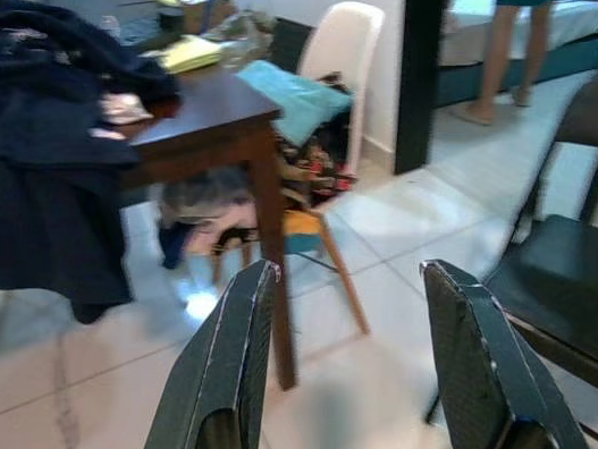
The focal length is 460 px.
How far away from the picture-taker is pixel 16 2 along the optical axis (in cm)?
69.1

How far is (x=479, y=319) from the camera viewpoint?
0.082m

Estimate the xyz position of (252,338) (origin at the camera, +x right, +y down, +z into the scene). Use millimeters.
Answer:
(-8, 20, 82)

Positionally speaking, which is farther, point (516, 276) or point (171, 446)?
point (516, 276)

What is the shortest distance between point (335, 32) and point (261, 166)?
466 mm

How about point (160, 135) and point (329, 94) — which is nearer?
point (160, 135)

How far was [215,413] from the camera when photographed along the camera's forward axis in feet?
0.223

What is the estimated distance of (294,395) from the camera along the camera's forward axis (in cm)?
115.9

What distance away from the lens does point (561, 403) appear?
0.068 metres

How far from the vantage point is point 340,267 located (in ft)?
4.034

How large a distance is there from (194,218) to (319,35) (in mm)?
531

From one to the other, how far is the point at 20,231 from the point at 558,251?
91.1cm

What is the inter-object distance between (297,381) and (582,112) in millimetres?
886

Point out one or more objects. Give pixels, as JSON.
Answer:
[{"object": "brown table", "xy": [201, 125]}]

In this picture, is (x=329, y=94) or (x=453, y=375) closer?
(x=453, y=375)

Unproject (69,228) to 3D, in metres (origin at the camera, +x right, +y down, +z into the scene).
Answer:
(-0.283, 0.005, 0.593)

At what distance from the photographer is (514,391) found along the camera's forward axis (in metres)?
0.069

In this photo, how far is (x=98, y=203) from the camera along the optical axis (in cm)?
62.1
